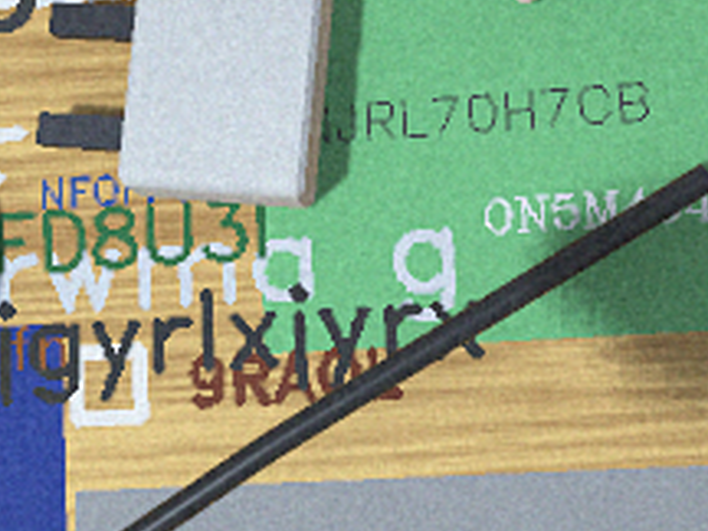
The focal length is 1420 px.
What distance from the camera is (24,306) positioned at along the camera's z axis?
0.917ft

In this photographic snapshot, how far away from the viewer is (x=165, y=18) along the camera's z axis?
26.3 cm

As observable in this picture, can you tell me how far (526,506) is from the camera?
26.6cm

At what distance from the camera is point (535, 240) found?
271 millimetres

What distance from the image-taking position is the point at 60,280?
0.279 metres

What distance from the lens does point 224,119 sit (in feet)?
0.854

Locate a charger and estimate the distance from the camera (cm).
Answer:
(211,83), 26.1 cm
